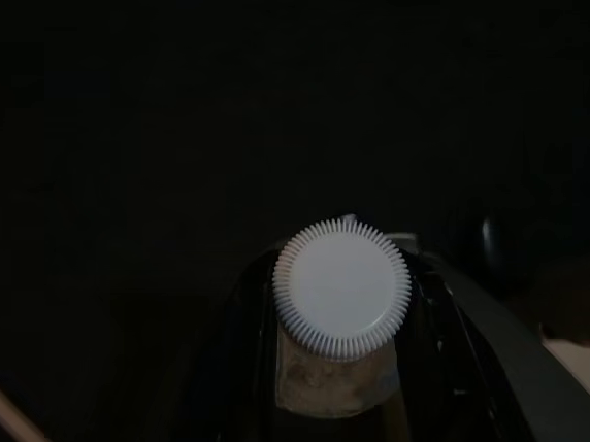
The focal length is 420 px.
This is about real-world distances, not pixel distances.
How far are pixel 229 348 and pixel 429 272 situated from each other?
0.04 metres

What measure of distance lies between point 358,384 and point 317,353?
0.02 metres

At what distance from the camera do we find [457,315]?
77 millimetres

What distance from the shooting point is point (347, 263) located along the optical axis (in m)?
0.08

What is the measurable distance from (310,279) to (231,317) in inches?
0.67

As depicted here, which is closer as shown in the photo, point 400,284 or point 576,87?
point 400,284

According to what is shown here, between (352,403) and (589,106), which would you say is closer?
(352,403)

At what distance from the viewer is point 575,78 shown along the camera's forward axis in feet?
2.58

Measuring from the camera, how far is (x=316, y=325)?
0.256 feet

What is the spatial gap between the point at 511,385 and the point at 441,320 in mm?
17

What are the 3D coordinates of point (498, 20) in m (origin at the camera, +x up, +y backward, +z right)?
(0.388, -0.787, 0.393)

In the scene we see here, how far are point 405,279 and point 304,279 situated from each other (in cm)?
2.0

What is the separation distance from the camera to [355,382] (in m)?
0.09

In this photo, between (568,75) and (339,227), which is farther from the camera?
(568,75)

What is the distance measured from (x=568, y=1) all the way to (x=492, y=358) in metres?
0.99

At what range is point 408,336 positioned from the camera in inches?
3.37

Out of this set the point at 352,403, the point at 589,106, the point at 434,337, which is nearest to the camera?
the point at 434,337

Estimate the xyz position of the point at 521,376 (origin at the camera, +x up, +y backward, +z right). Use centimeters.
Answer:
(-2.4, -6.4, 3.6)

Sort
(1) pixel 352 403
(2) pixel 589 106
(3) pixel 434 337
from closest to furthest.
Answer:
(3) pixel 434 337 < (1) pixel 352 403 < (2) pixel 589 106

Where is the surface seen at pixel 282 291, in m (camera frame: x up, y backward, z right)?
(-0.014, -0.082, -0.002)

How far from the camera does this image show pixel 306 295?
8.1cm

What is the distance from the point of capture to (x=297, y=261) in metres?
0.08

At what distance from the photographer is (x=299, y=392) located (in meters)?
0.10
